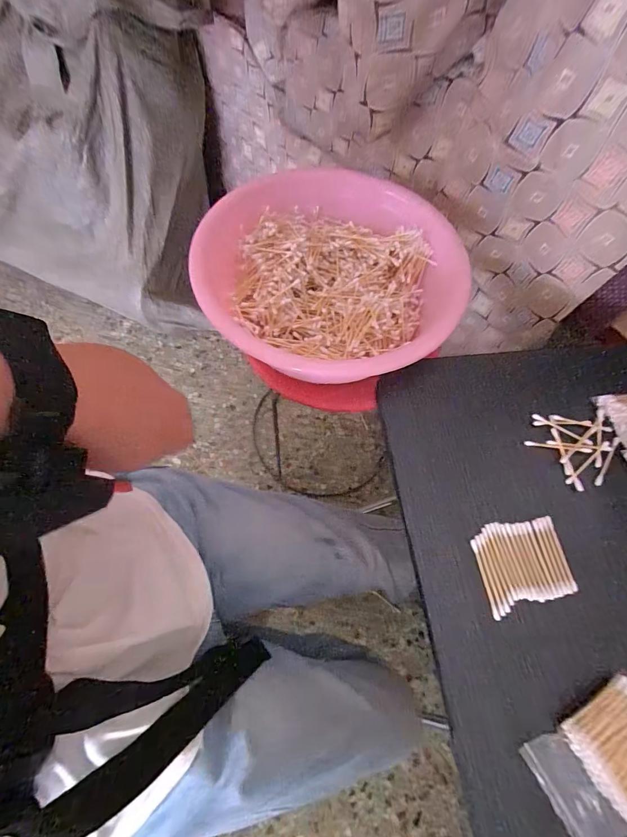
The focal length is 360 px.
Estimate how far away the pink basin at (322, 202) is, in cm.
49.2
